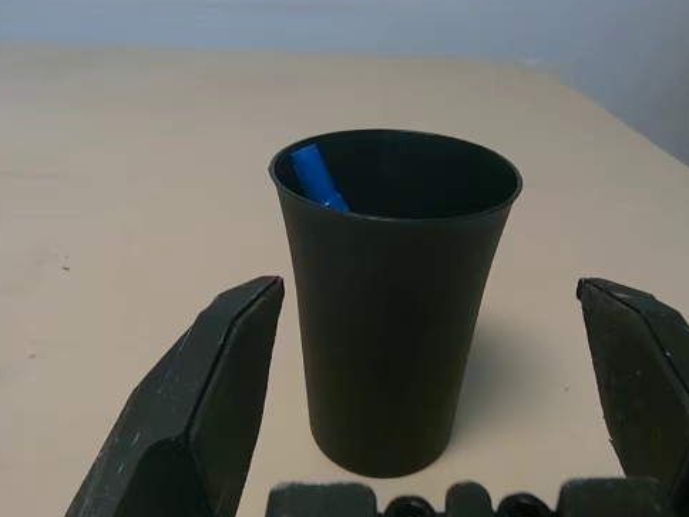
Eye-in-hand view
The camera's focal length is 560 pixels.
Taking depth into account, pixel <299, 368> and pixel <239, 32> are 47 inches apart.
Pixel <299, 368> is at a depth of 11 inches.
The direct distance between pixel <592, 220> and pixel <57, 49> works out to 38 inches.
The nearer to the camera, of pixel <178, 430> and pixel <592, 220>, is pixel <178, 430>.
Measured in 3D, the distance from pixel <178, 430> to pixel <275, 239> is 12 inches.
